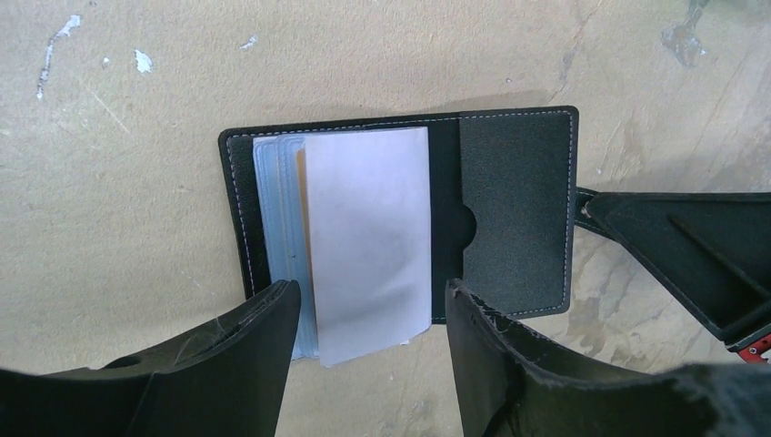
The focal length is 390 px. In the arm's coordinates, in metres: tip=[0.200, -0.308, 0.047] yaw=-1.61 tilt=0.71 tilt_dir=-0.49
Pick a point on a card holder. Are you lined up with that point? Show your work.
Card holder: at (502, 150)
Spot straight below the gripper: (361, 277)
Gap right in the picture ≈ 0.067 m
Gap up in the picture ≈ 0.051 m
Picture right, in the arm's axes = (cos(yaw), sin(yaw)) = (cos(-1.61), sin(-1.61)) = (-0.039, -0.999)
Picture up, in the arm's axes = (-sin(yaw), cos(yaw)) = (0.999, -0.039)
Move = gap right × picture right + gap up × picture up = 0.067 × (-0.039, -0.999) + 0.051 × (0.999, -0.039) = (0.048, -0.069) m
Target = tip + move = (0.200, -0.308) + (0.048, -0.069) = (0.248, -0.377) m
Distance to move = √(0.048² + (-0.069)²) = 0.084 m
Lined up (within 0.02 m)? 0.084 ≥ 0.02, so no
